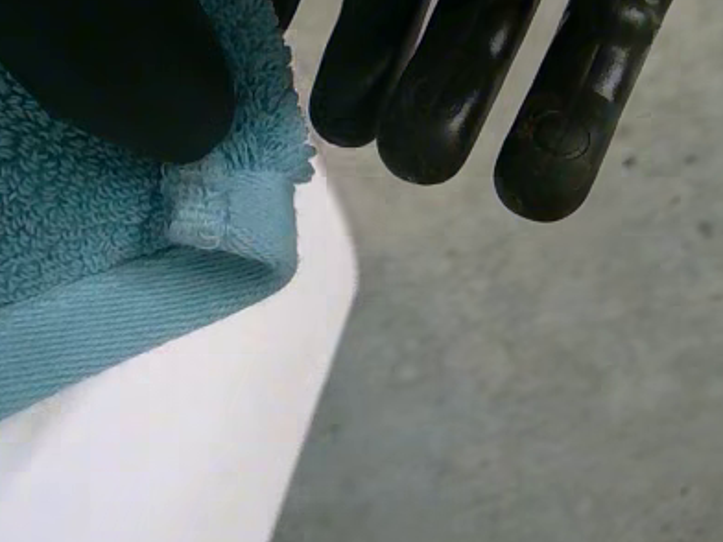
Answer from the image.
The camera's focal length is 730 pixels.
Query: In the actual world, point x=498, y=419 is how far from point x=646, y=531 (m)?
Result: 0.157
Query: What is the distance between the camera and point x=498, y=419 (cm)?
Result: 61.5
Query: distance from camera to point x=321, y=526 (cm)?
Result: 69.0
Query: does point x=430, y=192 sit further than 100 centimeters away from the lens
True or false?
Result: false
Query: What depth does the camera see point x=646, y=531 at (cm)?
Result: 63.6
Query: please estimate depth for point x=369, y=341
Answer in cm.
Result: 60.4
